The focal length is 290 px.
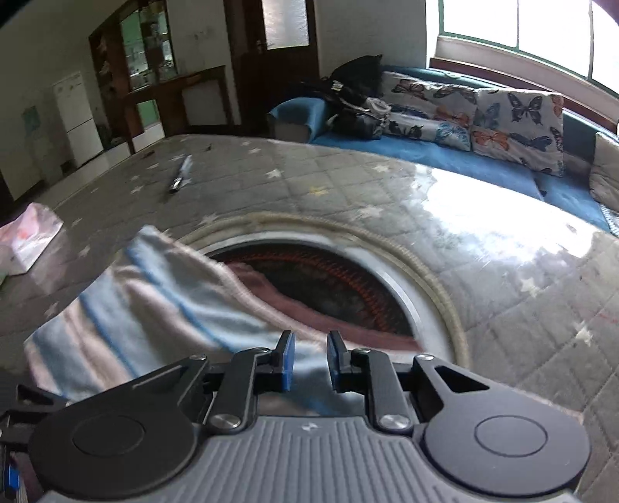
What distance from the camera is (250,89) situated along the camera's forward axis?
2267 millimetres

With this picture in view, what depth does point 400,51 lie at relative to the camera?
1376 millimetres

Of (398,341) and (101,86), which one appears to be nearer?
(398,341)

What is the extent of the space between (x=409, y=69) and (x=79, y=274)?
187.7 centimetres

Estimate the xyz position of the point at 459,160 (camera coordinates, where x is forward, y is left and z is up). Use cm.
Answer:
(113.4, -69.6, 49.8)

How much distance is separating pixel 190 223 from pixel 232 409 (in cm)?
28.9

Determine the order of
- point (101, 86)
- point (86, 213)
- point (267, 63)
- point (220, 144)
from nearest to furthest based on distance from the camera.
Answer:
1. point (86, 213)
2. point (220, 144)
3. point (267, 63)
4. point (101, 86)

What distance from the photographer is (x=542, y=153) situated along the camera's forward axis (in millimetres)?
1070

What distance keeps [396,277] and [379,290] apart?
0.069ft

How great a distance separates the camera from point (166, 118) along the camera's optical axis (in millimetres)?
2601

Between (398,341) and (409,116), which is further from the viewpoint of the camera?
(409,116)

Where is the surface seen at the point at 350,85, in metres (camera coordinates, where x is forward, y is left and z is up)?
(1.427, -0.239, 1.070)

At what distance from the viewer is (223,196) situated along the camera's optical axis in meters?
0.34

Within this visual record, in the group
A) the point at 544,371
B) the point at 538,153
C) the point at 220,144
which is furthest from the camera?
the point at 538,153

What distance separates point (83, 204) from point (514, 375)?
644 millimetres

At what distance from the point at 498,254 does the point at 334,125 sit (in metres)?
1.29

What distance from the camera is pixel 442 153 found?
1.18m

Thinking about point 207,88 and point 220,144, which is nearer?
point 220,144

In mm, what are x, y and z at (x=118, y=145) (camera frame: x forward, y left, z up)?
(3298, 2855, 1829)

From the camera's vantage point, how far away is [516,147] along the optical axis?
1133 mm

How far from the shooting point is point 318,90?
1311 mm

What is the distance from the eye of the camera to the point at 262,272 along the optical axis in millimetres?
247
